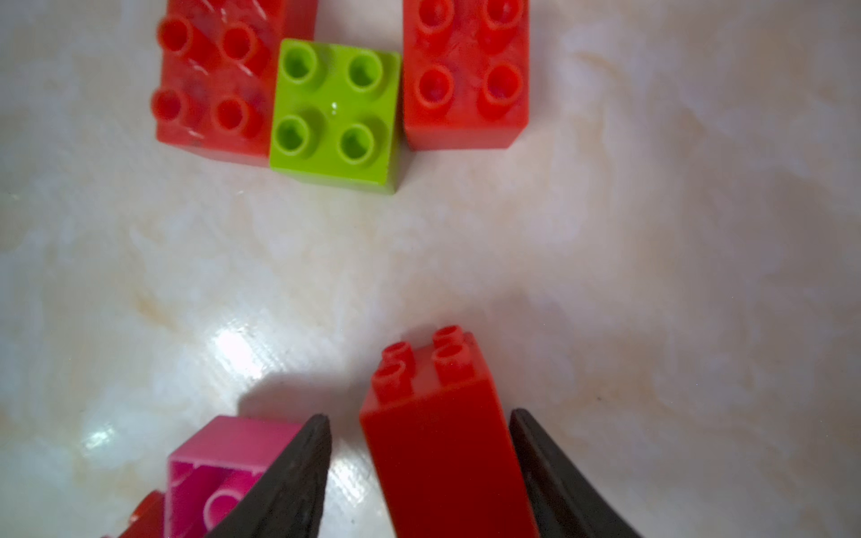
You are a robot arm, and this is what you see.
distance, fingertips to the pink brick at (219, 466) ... 59 mm
